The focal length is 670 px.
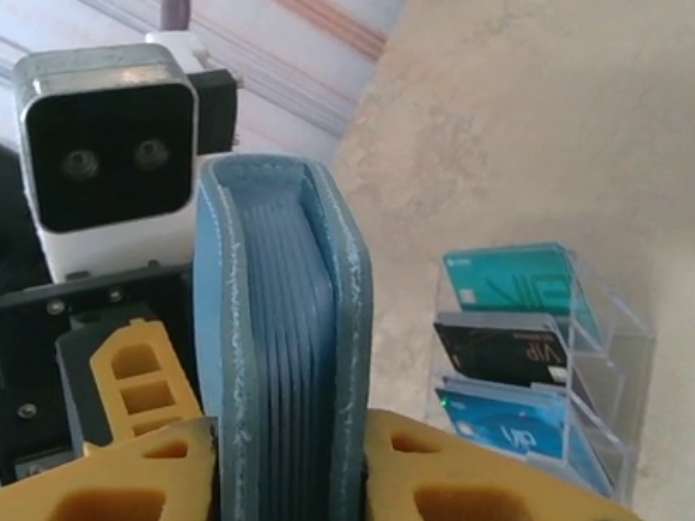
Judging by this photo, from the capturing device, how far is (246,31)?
0.749 meters

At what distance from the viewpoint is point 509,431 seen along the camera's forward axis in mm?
372

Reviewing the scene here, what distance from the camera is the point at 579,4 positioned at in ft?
1.652

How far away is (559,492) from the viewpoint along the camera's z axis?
73 millimetres

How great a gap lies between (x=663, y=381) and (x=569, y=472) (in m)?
0.070

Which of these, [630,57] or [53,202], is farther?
[630,57]

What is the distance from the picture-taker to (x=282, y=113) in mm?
791

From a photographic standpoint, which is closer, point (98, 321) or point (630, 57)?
point (98, 321)

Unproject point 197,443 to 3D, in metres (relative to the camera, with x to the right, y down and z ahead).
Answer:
(-0.018, 0.022, 0.082)

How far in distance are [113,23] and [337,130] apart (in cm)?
29.1

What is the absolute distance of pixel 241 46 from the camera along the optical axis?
0.751 metres

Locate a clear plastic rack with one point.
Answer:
(627, 368)

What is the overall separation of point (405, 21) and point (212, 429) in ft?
2.350

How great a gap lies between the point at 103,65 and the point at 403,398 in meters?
0.396

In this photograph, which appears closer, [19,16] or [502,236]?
[502,236]

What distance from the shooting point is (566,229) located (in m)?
0.439

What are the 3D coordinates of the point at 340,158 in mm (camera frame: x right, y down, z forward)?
(-8, -115, 747)

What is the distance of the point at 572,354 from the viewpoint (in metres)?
0.338

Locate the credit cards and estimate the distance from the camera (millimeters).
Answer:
(506, 351), 371 millimeters
